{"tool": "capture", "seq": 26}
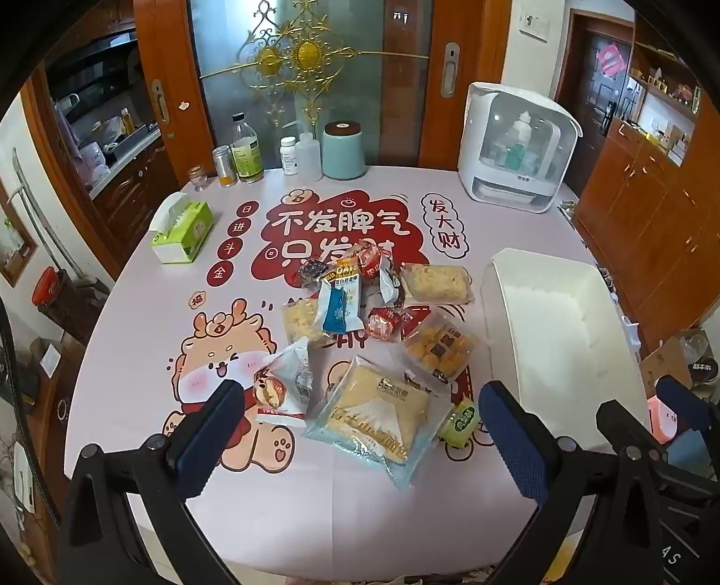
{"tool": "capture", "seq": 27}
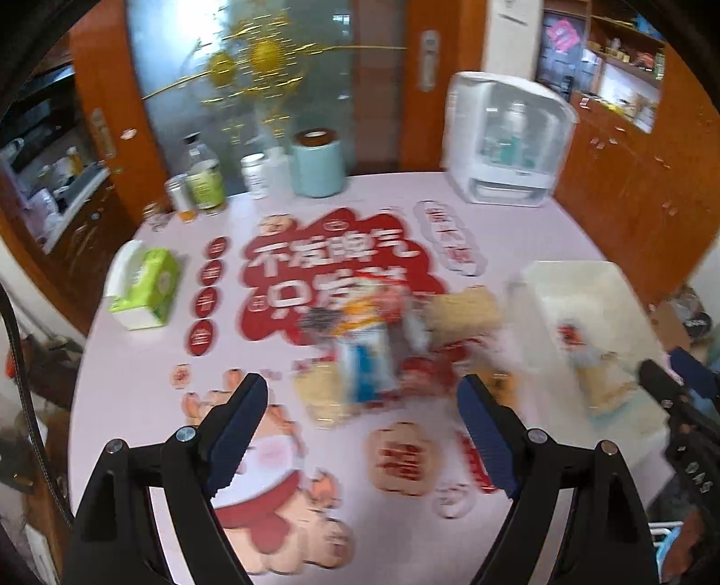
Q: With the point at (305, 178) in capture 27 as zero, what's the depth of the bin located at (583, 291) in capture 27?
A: Around -14.7 centimeters
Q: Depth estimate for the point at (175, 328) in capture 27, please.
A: Around 38.1 centimeters
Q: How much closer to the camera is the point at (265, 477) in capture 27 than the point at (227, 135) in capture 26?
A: 39.8 centimeters
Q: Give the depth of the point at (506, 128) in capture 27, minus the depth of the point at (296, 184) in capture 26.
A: -21.4 centimeters
